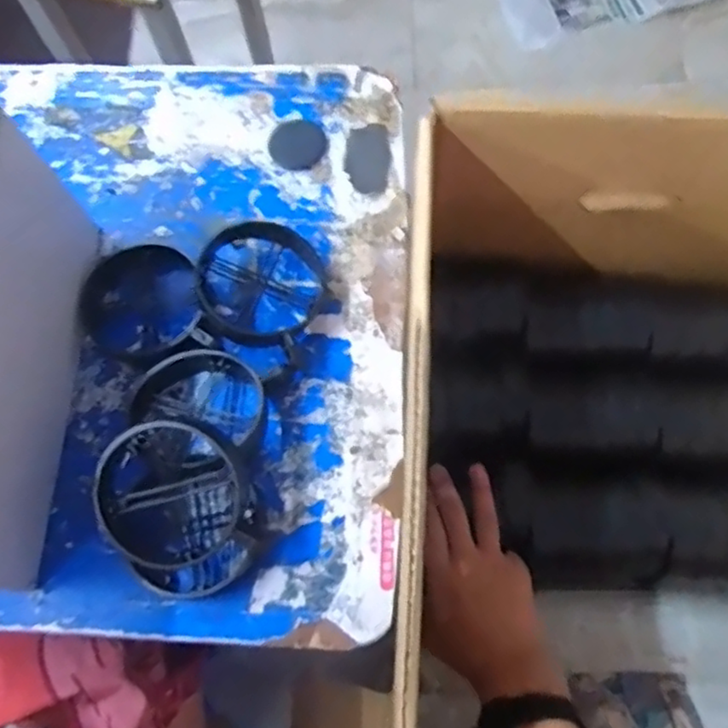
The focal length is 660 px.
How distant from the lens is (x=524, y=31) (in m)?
1.56

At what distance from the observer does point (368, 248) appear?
0.56 metres

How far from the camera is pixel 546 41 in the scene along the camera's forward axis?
1552mm

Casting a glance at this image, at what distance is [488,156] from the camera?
0.57 metres

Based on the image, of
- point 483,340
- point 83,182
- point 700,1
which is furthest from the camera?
point 700,1

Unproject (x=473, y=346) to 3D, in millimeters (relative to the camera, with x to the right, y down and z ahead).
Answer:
(108, -17, 655)

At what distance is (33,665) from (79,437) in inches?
6.71

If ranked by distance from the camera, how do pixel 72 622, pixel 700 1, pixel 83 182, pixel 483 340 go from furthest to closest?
pixel 700 1 > pixel 483 340 > pixel 83 182 > pixel 72 622

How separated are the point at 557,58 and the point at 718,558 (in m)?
1.31

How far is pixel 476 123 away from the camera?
532mm

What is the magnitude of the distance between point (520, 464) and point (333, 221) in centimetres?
28.3

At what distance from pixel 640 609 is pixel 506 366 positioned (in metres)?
0.27

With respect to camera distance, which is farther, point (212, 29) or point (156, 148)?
point (212, 29)

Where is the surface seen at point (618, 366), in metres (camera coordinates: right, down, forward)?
(0.255, 0.002, 0.665)

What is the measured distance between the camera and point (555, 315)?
2.225 feet

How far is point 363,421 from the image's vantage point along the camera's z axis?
1.681ft

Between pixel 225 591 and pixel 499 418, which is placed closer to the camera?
pixel 225 591

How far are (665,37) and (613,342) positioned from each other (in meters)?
1.24

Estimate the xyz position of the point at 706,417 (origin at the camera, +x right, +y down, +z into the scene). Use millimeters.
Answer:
(334, 52, 647)

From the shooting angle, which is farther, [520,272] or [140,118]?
[520,272]

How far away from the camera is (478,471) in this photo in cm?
59.7

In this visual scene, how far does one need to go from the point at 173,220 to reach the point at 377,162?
185 mm

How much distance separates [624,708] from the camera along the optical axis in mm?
633
